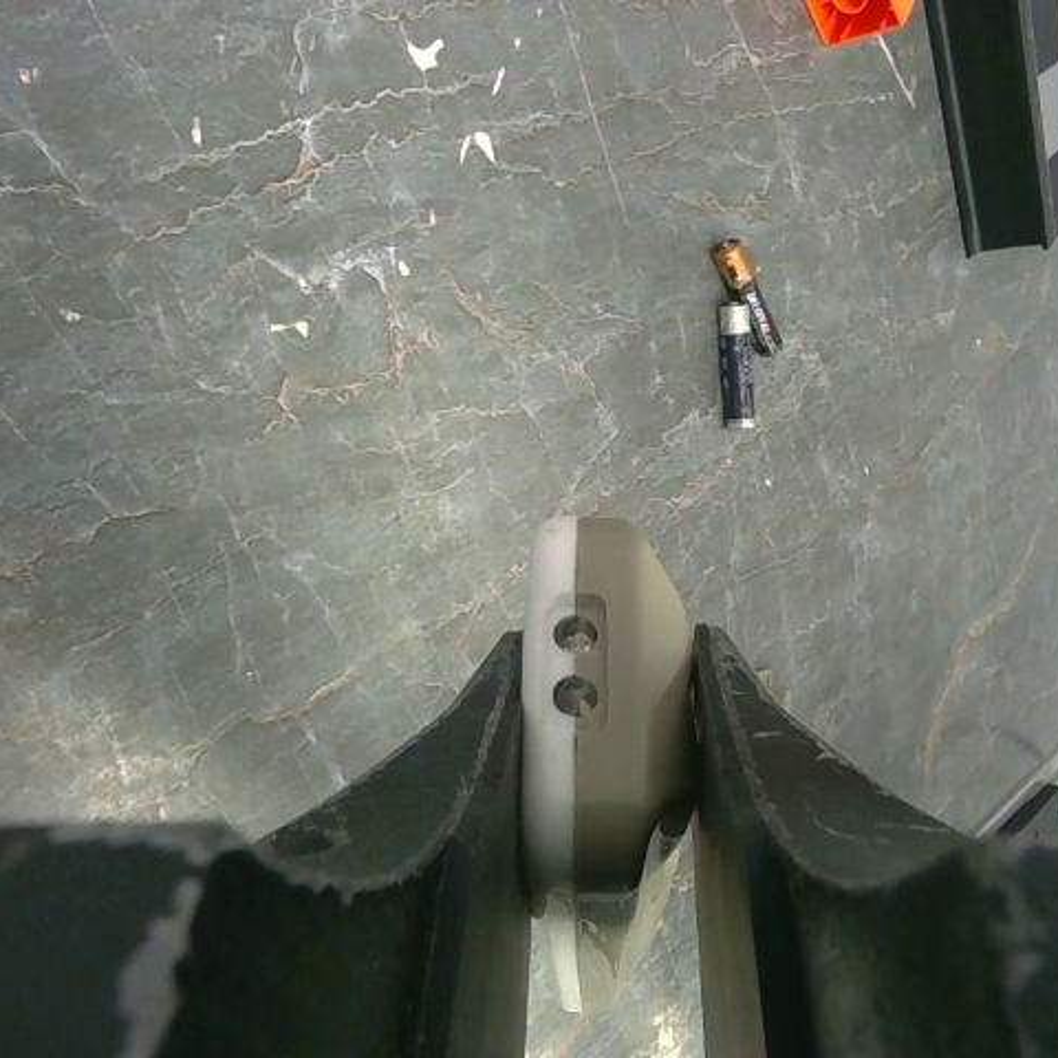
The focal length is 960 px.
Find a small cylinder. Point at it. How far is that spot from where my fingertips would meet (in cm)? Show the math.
Where the fingertips would meet: pixel (615, 651), depth ≈ 14.9 cm
Small cylinder: pixel (732, 318), depth ≈ 31.5 cm
Ahead = object depth − fingertip depth = 31.5 − 14.9 = 16.6 cm
Right of the fingertips ≈ 3.7 cm
Down from the fingertips ≈ -8.9 cm
Distance = √(ahead² + right² + down²) = √(16.6² + 3.7² + (-8.9)²) = 19.2 cm
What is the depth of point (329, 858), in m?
0.07
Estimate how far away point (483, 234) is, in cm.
24.6
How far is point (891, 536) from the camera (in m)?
0.42
